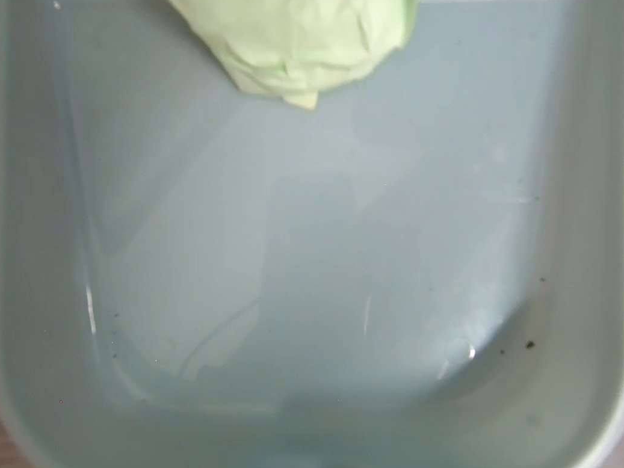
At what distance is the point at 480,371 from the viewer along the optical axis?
0.311ft

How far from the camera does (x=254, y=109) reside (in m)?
0.095

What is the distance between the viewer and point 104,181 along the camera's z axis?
0.097 m

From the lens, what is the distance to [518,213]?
0.095 metres

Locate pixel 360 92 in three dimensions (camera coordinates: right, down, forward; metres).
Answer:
(0.011, -0.030, 0.094)

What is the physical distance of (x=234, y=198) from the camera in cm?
9.6

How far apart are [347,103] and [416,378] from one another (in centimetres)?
6.2

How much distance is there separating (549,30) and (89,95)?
106 mm

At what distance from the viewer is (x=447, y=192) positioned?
9.5 cm

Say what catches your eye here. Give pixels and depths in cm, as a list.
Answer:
- dustpan [309,256]: 9.6 cm

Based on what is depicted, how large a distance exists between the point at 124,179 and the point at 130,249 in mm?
15

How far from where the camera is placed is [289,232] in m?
0.096

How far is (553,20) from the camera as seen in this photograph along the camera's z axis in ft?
0.306

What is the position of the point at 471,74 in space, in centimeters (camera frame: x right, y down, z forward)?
(3.6, -3.3, 9.3)

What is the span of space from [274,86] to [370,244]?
0.039m
